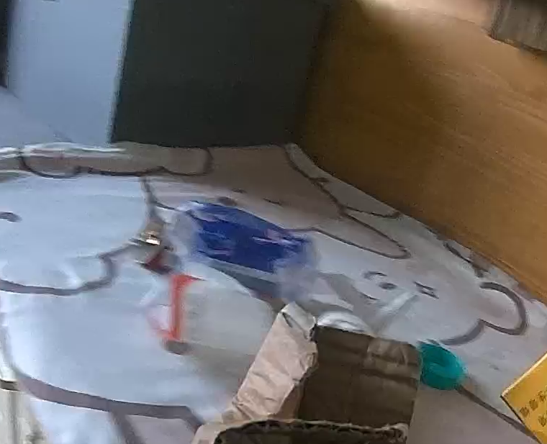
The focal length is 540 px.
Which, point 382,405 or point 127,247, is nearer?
point 382,405

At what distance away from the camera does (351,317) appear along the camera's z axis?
1.409 ft

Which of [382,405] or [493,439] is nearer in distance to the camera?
[382,405]

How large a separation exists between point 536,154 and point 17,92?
1.02 meters

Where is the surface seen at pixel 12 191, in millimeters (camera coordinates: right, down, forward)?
(-300, -46, 577)

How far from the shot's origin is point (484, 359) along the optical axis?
509mm

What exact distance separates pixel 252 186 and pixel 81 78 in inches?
12.66

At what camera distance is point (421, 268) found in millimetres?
675

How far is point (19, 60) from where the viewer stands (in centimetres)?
107.4

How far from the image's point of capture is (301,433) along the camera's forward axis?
0.13 m

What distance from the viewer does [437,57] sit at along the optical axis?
0.76m

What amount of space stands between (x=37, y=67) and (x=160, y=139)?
39.1 cm

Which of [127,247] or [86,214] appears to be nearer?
[127,247]

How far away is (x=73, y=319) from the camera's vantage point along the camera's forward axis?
1.274ft

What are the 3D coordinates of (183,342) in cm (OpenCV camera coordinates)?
(-6.5, 8.7, 37.9)

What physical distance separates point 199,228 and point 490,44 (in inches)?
19.75

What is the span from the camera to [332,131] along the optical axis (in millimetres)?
913
